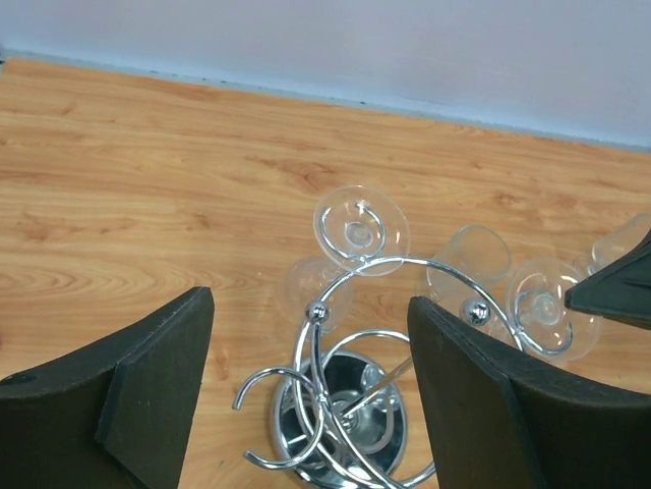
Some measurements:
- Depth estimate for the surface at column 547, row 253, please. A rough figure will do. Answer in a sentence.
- The depth is 66 centimetres.
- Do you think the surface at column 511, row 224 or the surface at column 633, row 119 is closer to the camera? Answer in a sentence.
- The surface at column 511, row 224 is closest.
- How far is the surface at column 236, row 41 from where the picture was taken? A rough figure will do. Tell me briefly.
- Estimated at 63 centimetres.
